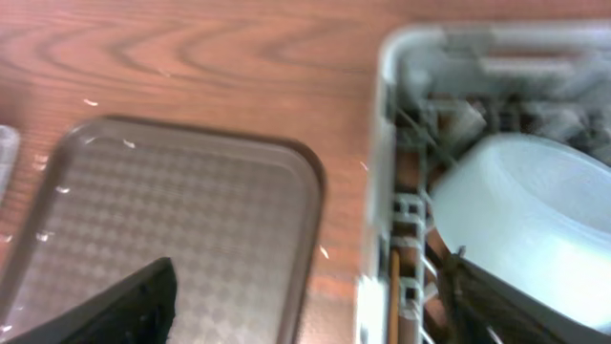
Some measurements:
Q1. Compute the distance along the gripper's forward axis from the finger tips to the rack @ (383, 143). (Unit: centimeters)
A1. 10.7

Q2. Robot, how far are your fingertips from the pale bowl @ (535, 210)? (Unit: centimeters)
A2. 13.2

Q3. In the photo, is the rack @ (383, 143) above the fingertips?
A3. yes

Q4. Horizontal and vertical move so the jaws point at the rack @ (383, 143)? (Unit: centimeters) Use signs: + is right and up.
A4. 4.8, 0.8

